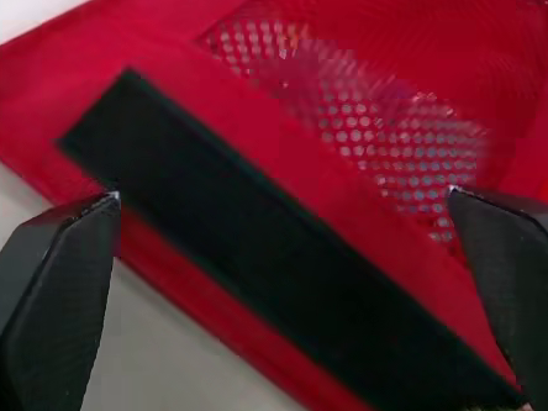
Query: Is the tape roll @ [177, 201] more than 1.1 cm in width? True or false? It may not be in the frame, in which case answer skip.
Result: skip
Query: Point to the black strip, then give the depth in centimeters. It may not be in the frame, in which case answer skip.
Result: [252, 270], 10.2 cm
